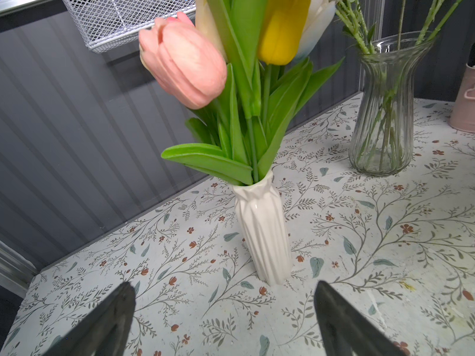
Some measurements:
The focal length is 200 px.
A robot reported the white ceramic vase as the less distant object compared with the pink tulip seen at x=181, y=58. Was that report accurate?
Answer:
no
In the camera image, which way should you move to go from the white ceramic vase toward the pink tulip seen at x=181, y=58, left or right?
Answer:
left
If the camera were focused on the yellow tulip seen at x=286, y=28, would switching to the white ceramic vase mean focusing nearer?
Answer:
no
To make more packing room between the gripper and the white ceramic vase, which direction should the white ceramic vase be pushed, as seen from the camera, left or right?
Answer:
right
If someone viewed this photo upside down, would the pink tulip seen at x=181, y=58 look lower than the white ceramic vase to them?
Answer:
yes
